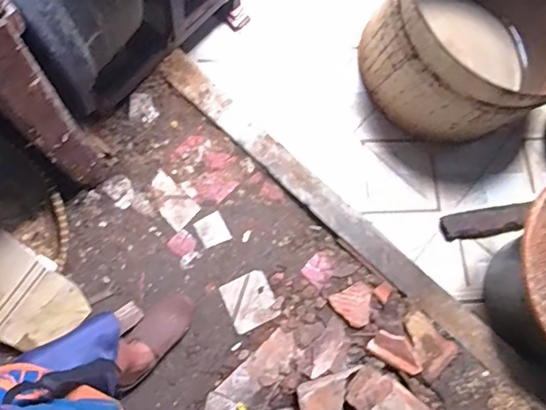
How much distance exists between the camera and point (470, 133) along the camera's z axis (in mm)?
1590

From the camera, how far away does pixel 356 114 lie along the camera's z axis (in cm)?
170.2

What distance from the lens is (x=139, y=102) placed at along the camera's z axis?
143.1cm

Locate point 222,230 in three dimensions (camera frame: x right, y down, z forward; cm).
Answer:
(-14.9, 7.2, 141.9)

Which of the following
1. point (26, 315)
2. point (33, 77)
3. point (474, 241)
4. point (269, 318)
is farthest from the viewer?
point (474, 241)

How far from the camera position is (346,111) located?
1.700 m

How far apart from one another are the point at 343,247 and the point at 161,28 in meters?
0.798

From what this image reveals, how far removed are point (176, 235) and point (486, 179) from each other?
1052mm

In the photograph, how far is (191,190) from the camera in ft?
4.707

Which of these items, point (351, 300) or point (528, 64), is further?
point (528, 64)

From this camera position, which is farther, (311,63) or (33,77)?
(311,63)

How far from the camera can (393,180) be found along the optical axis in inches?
65.61

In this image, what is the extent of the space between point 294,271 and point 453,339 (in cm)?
46.9

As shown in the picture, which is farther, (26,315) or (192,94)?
(192,94)

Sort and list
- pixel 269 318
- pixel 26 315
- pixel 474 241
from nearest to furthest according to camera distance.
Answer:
pixel 26 315 < pixel 269 318 < pixel 474 241

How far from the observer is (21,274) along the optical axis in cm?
122.7

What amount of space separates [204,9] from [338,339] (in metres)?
1.010

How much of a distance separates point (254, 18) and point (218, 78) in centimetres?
24.5

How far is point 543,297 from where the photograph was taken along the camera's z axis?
1342 millimetres

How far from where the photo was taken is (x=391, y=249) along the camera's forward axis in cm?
143.3

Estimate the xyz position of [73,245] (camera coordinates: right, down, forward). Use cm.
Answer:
(-54.8, 10.9, 133.0)

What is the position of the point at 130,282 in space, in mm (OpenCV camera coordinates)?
(-395, 212, 1351)

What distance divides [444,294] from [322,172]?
0.519m
